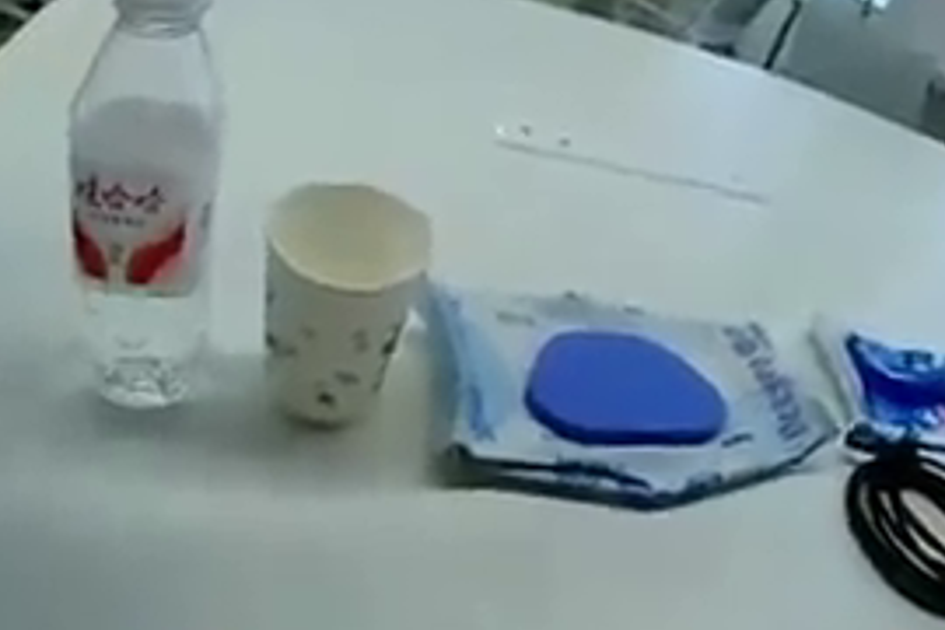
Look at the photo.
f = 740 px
Input: If the picture were rotated 90 degrees to the left, would the blue tissue pack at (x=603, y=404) sit below or above the white paper cup?
Output: Above
Input: Which would be more likely to stick out past the edges of a small coaster if placed on it, the blue tissue pack or the white paper cup?
Output: The blue tissue pack
Input: Which one would leave more free room on a small plate if set down on it, the white paper cup or the blue tissue pack?
Output: The white paper cup
